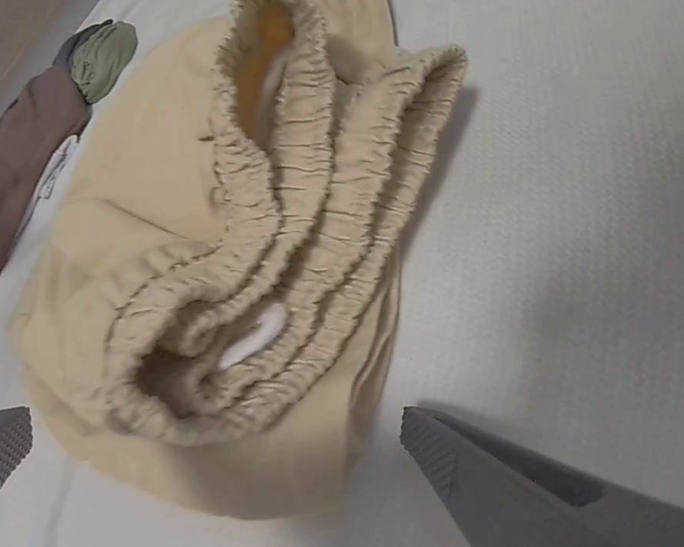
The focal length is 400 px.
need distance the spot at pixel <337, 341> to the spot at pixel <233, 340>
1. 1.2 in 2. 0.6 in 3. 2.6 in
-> 1
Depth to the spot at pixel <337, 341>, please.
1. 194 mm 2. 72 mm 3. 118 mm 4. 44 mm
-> 3
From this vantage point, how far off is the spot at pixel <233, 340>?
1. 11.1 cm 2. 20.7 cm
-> 1
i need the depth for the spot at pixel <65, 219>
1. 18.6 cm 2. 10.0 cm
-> 1
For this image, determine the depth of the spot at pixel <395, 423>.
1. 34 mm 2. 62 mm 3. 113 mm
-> 3
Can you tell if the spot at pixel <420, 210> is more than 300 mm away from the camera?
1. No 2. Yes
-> 1
